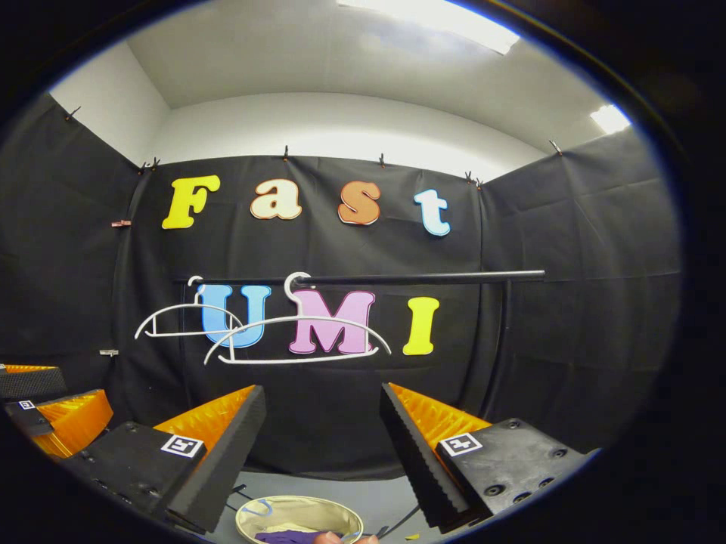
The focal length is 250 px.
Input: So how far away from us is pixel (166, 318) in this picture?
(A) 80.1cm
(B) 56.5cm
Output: (A)
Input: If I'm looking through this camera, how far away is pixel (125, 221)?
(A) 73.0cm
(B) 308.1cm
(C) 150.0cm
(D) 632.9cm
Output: (A)
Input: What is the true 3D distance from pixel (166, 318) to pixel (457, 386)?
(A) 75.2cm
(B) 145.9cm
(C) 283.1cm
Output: (B)
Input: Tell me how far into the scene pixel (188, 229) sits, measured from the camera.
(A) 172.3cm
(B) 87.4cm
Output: (B)
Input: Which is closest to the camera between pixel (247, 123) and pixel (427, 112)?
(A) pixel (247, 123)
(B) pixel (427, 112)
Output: (A)
